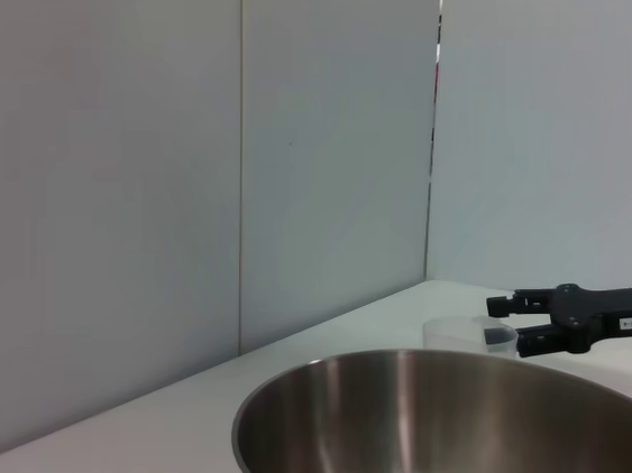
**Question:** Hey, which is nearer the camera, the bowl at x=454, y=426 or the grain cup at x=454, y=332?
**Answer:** the bowl

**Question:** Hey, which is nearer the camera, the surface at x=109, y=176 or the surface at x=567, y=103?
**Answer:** the surface at x=109, y=176

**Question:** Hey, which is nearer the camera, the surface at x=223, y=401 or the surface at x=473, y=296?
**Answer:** the surface at x=223, y=401

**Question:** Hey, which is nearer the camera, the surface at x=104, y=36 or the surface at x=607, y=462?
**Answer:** the surface at x=607, y=462

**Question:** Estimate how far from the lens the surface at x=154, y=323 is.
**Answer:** ~59.9 cm

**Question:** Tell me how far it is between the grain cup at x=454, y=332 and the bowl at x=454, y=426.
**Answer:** ~12.0 cm

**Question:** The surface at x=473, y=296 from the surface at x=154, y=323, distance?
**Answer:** ~47.6 cm

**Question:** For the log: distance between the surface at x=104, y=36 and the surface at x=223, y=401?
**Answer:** ~30.8 cm

